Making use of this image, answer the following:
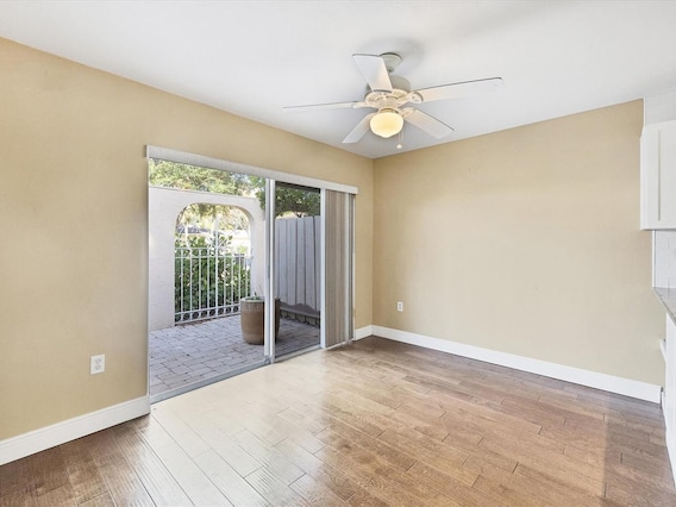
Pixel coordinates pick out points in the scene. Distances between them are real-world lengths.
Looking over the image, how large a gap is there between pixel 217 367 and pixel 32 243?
1952 mm

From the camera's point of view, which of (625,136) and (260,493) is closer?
(260,493)

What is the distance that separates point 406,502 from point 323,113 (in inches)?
114

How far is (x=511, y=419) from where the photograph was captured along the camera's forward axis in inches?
94.8

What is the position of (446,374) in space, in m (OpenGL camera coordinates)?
(1.06, -1.18, -3.22)

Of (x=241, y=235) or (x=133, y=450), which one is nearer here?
(x=133, y=450)

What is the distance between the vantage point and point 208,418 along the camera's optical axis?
2382 millimetres

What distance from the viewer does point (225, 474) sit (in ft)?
5.94

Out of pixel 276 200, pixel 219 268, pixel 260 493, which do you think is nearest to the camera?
pixel 260 493

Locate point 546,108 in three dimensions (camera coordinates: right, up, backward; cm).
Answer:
(183, 127, -290)

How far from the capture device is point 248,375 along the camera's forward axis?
124 inches

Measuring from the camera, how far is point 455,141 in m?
3.76

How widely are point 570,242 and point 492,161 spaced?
3.64 ft

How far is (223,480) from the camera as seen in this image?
1767mm

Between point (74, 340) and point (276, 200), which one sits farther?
point (276, 200)

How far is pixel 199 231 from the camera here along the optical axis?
543cm

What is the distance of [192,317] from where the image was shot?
5247mm

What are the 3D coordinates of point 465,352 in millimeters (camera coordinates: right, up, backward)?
(1438, -1117, -3709)

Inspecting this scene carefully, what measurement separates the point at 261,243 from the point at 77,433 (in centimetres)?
394

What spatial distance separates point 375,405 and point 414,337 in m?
1.69

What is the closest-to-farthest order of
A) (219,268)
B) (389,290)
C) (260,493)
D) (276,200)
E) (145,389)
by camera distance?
(260,493)
(145,389)
(276,200)
(389,290)
(219,268)

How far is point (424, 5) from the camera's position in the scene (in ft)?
5.47

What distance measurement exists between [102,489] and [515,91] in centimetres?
371
